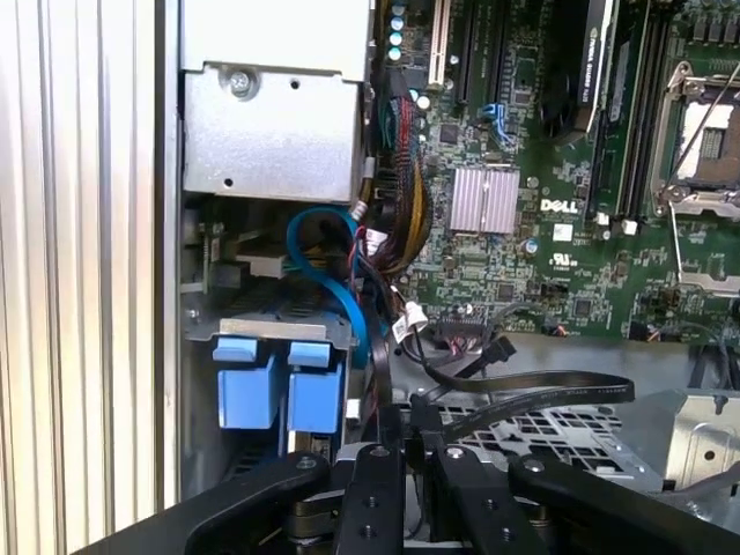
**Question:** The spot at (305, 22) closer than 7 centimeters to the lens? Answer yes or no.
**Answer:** no

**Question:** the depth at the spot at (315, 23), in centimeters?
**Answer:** 16 centimeters

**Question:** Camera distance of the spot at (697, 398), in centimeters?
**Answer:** 26 centimeters

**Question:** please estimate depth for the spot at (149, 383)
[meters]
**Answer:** 0.18 meters

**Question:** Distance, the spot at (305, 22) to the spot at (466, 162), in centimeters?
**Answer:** 17 centimeters

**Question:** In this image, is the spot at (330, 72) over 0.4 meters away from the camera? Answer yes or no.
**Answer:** no

